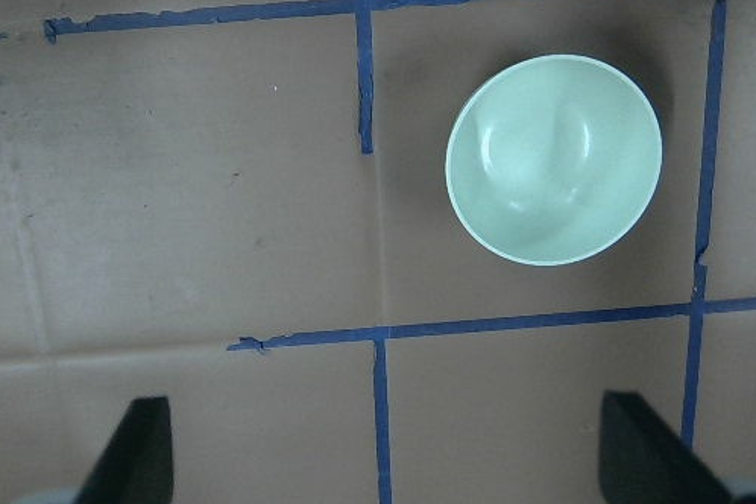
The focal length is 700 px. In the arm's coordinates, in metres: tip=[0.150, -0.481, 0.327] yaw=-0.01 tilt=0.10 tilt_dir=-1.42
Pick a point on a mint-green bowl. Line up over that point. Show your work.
Mint-green bowl: pixel (554, 144)
Spot straight below the gripper: (340, 149)
Error right in the image ~ 0.148 m
Error up in the image ~ 0.000 m
Image right, in the arm's axes = (cos(yaw), sin(yaw)) = (cos(-0.01), sin(-0.01)) = (1.000, -0.010)
Image up, in the arm's axes = (-sin(yaw), cos(yaw)) = (0.010, 1.000)
Move = error right * image right + error up * image up = 0.148 * (1.000, -0.010) + 0.000 * (0.010, 1.000) = (0.148, -0.001) m
New position = tip + move = (0.150, -0.481) + (0.148, -0.001) = (0.298, -0.482) m
Distance to move = sqrt(0.148**2 + (-0.001)**2) = 0.148 m
Lined up before moving (within 0.02 m)? 0.148 >= 0.02, so no
